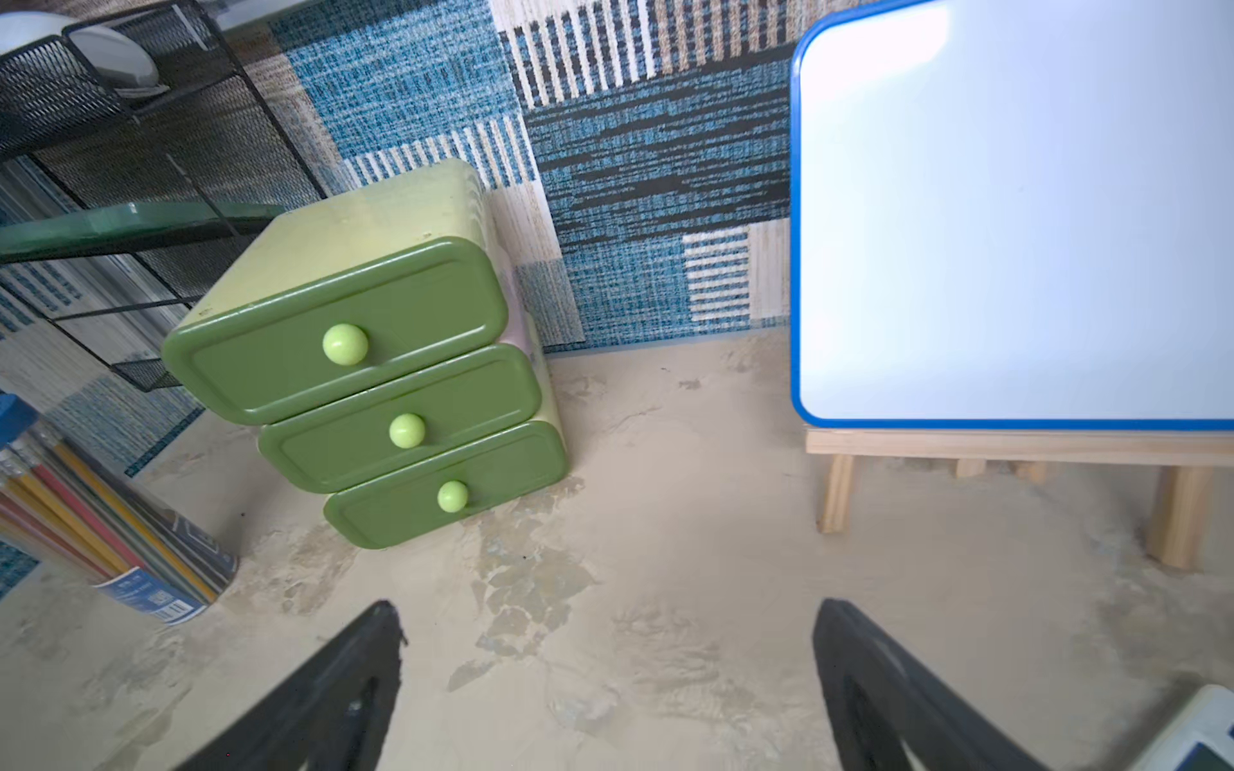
If you use the round green knob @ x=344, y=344 as a reference, is the whiteboard @ x=1013, y=137 on the left or the right in the photo?
Answer: right
which direction does the bottom drawer @ x=387, y=509 need to be dragged to reach the whiteboard @ x=1013, y=137, right or left?
Answer: right
From the round green knob, is the bottom drawer @ x=387, y=509 down or up in the frame?
Answer: down
Would the bottom drawer @ x=387, y=509 be narrow enough for fingers opened to 40 millimetres? Answer yes or no.
Answer: no
would the whiteboard @ x=1013, y=137 travel farther from the camera or closer to it on its way to the bottom drawer @ x=387, y=509?
Answer: farther
Using the whiteboard @ x=1013, y=137 as the anchor, which vertical direction in the image is the round green knob? Answer up or down.
Answer: down
